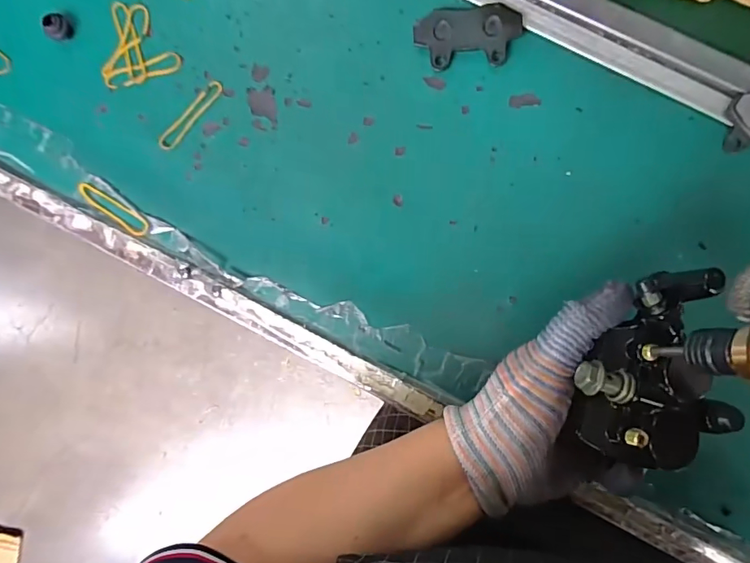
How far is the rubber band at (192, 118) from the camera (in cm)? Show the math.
Endpoints: (221, 82), (161, 149)
Real span ≈ 6.6 cm
Span in pixels = sqrt((221 - 161)^2 + (149 - 82)^2) = 90 px
Focal length ≈ 470 px
Depth = focal length * real span / span in pixels = 470 * 6.6 / 90 = 34.5 cm
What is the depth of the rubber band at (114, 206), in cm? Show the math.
Endpoints: (80, 182), (149, 234)
Real span ≈ 6.4 cm
Span in pixels = sqrt((149 - 80)^2 + (234 - 182)^2) = 86 px
Depth = focal length * real span / span in pixels = 470 * 6.4 / 86 = 35.0 cm
